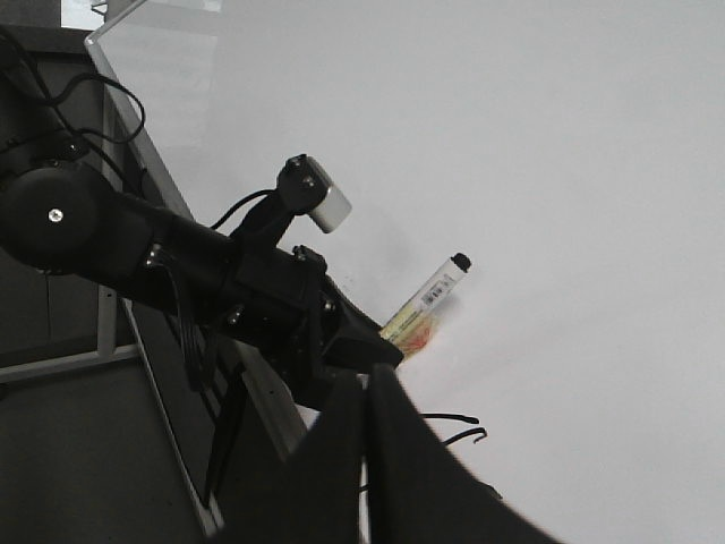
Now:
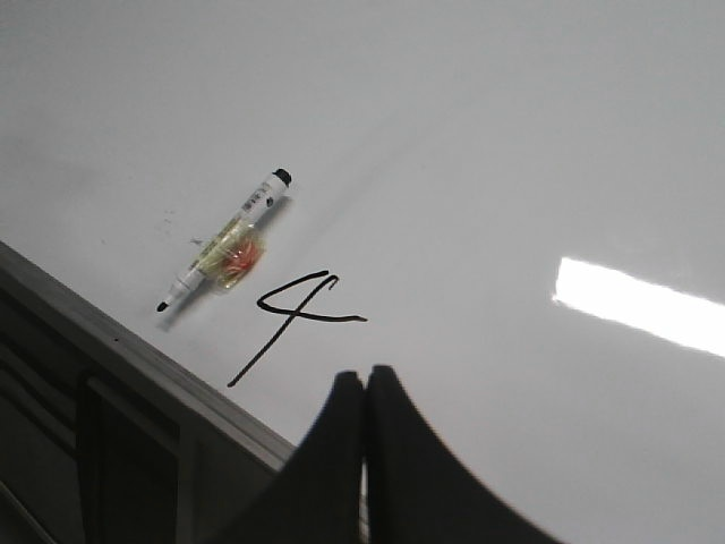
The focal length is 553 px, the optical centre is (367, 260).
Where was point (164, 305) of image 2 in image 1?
hidden
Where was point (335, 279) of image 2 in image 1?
[483, 433]
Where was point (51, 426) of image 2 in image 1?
[205, 387]
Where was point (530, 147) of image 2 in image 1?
out of view
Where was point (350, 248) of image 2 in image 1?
[512, 406]
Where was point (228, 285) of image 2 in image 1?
hidden
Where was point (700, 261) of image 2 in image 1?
out of view
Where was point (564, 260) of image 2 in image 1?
out of view
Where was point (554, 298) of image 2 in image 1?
out of view
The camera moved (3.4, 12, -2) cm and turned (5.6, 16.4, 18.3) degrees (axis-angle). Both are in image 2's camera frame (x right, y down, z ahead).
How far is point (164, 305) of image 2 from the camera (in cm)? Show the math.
Same point in image 1: hidden, so can't triangulate
Estimated depth ≈ 38.6 cm
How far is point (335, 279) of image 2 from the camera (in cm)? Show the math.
Same point in image 1: (483, 433)
Lens distortion: small
Corrected for the turn = (483, 433) rotated by (-5.6, -16.4, -18.3) degrees = (384, 466)
Parallax in y = 466 − 279 = 187 px
Pixels from centre = 466 − 260 = 206 px
Depth = (focal length × move down − pixels from centre × move ahead) ÷ parallax = (553 × 12 − 206 × (-2)) ÷ 187 = (6636 − (-412)) ÷ 187 = 7048 ÷ 187 = 37.7 cm
